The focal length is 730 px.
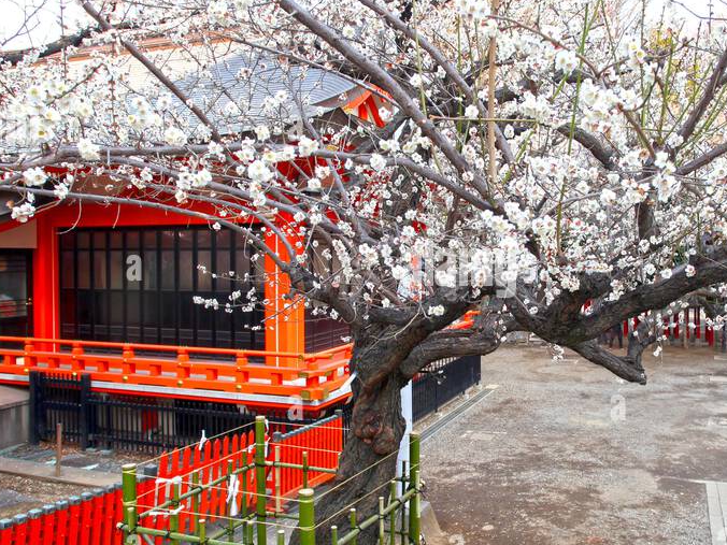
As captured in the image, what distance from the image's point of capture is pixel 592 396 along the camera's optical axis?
16.2m

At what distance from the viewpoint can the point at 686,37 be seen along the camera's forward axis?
19.2 feet

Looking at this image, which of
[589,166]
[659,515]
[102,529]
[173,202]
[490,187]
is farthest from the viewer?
[173,202]

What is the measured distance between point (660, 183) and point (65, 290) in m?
13.1

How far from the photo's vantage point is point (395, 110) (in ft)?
23.5

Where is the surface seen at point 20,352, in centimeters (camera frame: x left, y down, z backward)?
(563, 137, -1296)

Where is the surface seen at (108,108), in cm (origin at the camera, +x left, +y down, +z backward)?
(181, -118, -567)

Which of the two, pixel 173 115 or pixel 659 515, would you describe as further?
pixel 659 515

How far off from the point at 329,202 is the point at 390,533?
96.0 inches

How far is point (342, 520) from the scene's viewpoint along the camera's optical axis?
5.50 meters

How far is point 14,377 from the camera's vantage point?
43.5ft

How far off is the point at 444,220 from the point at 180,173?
107 inches

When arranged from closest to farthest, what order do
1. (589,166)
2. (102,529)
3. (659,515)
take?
(589,166) < (102,529) < (659,515)

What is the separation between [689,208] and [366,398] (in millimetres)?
3300

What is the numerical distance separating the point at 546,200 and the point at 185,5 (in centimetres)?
300

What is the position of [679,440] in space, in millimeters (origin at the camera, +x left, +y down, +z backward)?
(-5551, 2943, -12025)

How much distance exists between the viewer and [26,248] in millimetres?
14869

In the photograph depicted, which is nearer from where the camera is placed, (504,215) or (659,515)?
(504,215)

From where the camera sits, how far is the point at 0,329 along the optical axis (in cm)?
1460

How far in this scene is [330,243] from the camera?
6114 mm

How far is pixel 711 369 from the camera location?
19.3m

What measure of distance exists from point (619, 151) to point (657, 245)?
1.70m

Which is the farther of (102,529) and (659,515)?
(659,515)
